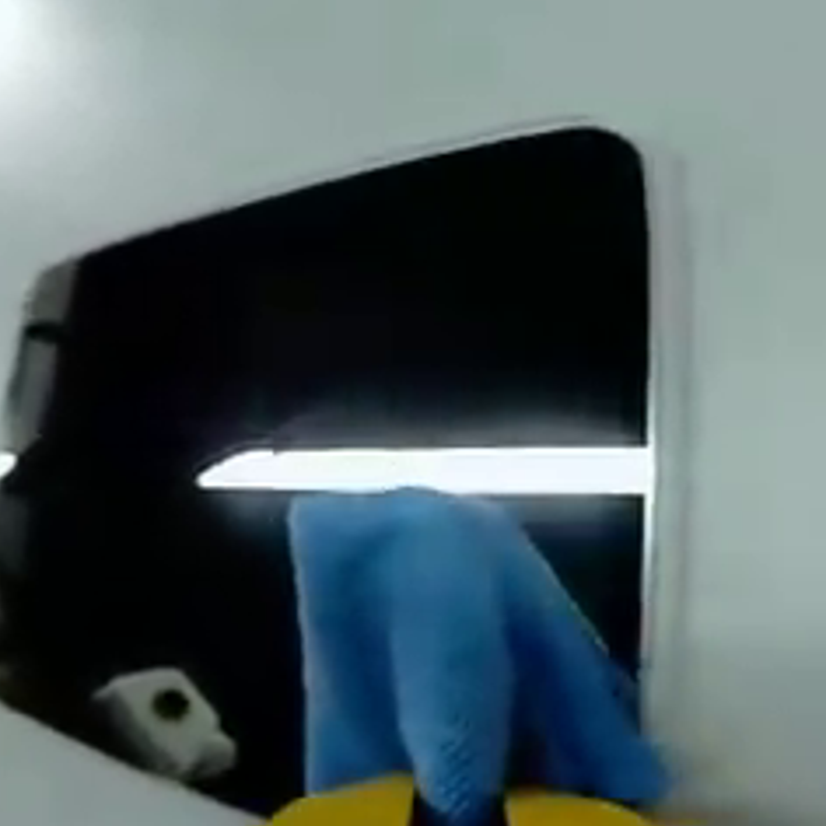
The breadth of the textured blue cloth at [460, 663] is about 0.051 m.
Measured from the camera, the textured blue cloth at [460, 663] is 0.111 m away.
